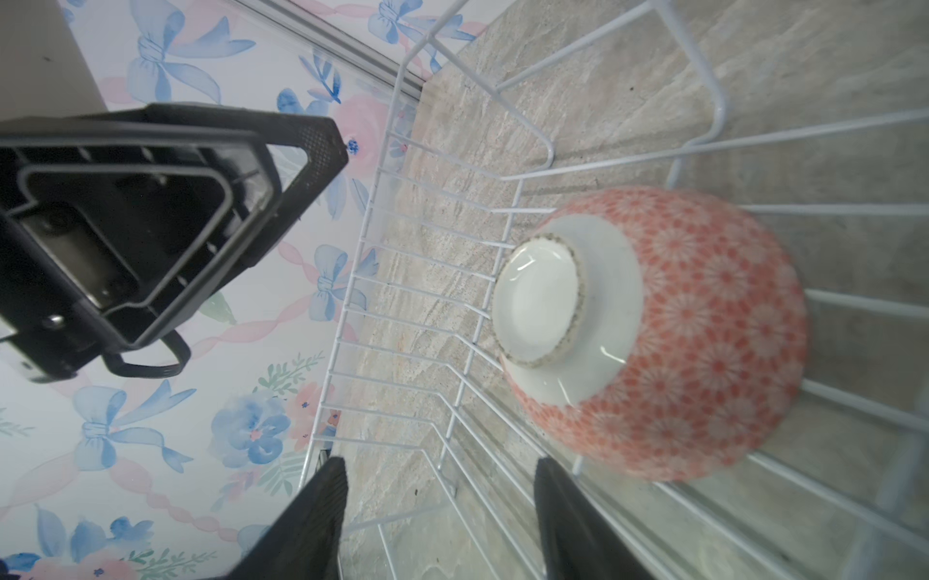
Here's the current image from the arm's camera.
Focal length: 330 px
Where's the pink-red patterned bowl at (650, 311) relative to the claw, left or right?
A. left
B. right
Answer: B
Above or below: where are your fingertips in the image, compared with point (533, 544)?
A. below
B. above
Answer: B
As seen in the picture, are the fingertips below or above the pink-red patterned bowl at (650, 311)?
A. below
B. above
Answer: A
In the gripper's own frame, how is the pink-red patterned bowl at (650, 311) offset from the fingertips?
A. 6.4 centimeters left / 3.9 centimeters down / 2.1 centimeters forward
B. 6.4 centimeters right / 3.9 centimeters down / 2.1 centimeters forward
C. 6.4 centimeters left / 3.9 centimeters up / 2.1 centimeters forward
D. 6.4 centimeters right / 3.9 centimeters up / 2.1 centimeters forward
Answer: D
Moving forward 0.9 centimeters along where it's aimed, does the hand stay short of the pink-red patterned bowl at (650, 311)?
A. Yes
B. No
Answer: A
